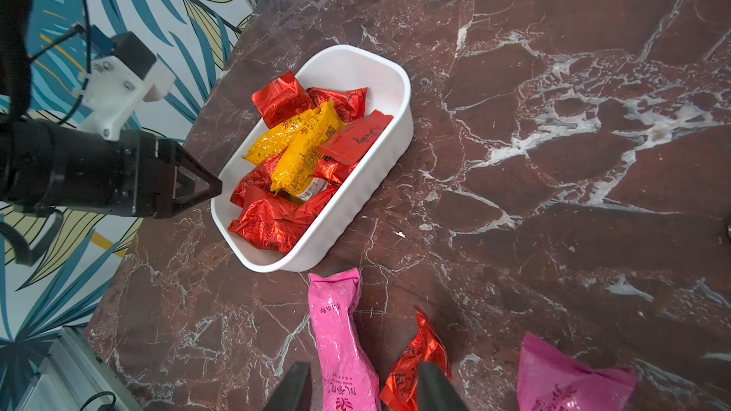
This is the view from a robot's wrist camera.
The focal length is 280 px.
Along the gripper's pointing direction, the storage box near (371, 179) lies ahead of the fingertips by 0.22 m.
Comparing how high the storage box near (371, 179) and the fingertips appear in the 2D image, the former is higher.
